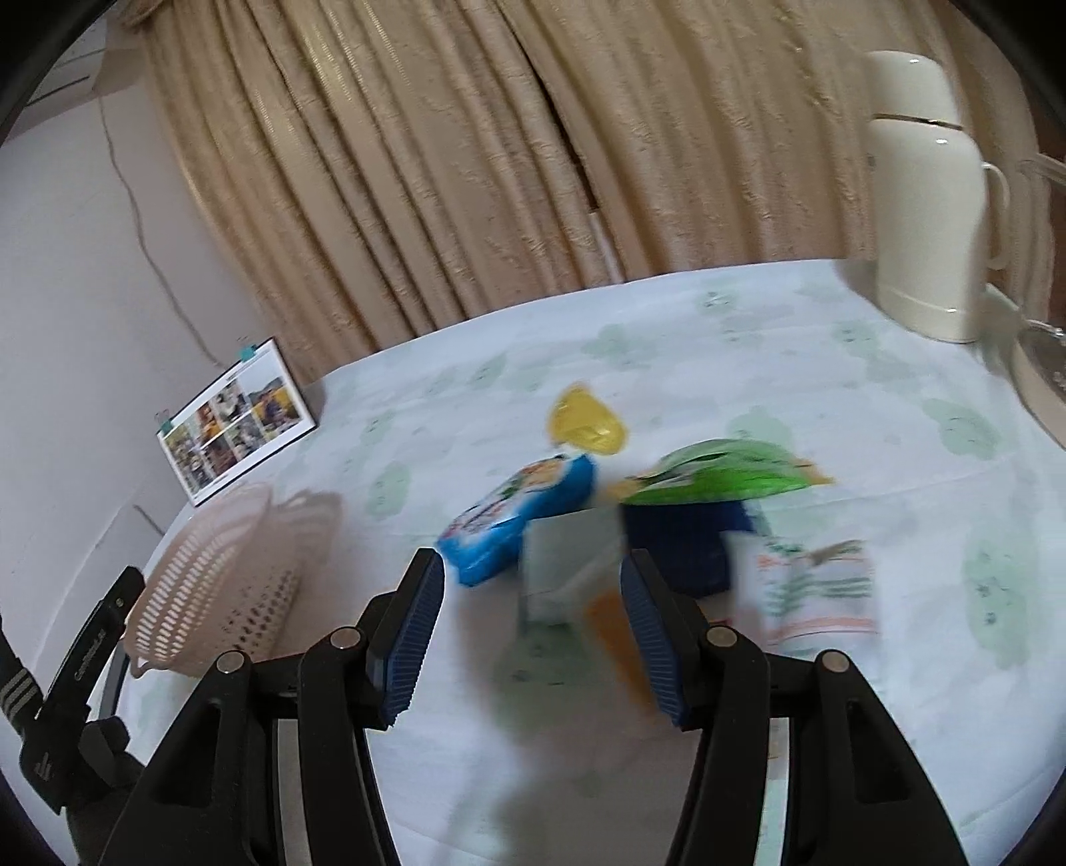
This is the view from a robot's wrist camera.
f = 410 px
Q: If this scene were split into depth-ordered layers for compositing, would the layer for the yellow pouch sit below the layer for the dark blue pack?
A: yes
Q: If a printed copy of the photo were rotated by 180 degrees once, where would the green bag at (720, 473) be, left or right?
A: left
Q: Would the dark blue pack take up less of the picture if it were relocated to the yellow pouch's position?
A: yes
Q: Would 'it's to the left of the dark blue pack' be a correct hint for locating the blue packet at (513, 525) in this photo?
A: yes
Q: After the wrist spins the camera half a turn around its viewing axis, where would the dark blue pack be relative to the blue packet at (513, 525): right or left?
A: left
